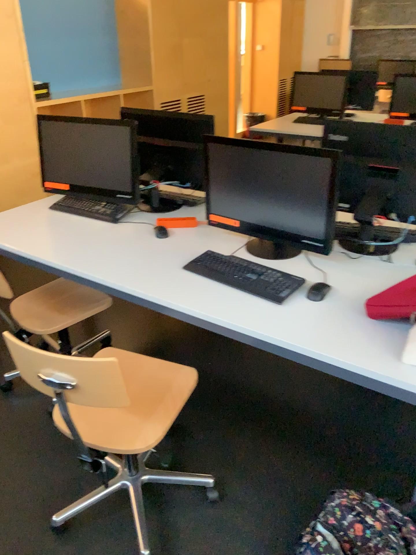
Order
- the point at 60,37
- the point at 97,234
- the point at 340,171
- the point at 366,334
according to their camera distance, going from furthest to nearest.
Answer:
the point at 60,37 > the point at 97,234 > the point at 340,171 > the point at 366,334

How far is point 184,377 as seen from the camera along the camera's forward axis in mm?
1568

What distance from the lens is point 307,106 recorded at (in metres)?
4.68

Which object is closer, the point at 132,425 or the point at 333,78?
the point at 132,425

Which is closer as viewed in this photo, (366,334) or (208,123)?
(366,334)

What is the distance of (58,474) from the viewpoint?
1812 mm

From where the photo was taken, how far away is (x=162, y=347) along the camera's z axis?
258 centimetres

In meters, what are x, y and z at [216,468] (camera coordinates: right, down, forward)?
(0.04, 0.78, 1.83)

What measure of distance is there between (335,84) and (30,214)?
3405mm

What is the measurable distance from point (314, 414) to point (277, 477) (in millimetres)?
393

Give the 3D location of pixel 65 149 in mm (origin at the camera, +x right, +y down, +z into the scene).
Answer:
(-717, -615, 2324)

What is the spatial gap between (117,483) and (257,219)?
1108mm

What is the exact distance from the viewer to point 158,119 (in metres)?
2.39

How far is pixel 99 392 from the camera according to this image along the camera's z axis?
121 cm

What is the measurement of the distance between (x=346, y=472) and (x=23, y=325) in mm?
1494

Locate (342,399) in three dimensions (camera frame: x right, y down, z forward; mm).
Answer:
(636, 599, 2164)

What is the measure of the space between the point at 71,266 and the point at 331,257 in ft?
3.44

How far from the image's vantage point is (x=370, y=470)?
1.81 m

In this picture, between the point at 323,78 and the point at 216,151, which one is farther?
the point at 323,78

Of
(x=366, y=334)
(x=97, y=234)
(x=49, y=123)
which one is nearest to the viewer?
(x=366, y=334)

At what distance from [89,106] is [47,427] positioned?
121 inches

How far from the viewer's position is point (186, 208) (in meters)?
2.43

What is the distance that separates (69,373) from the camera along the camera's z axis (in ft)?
3.86
